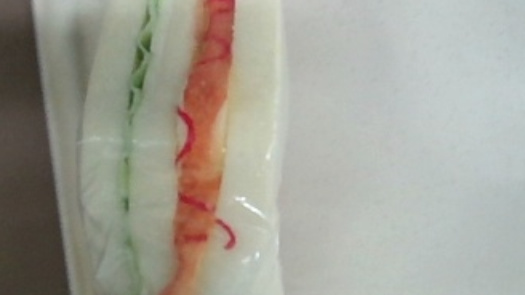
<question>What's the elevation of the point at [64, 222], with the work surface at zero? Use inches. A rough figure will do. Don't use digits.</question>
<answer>zero inches</answer>
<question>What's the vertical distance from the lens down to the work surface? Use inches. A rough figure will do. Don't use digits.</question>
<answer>nine inches</answer>
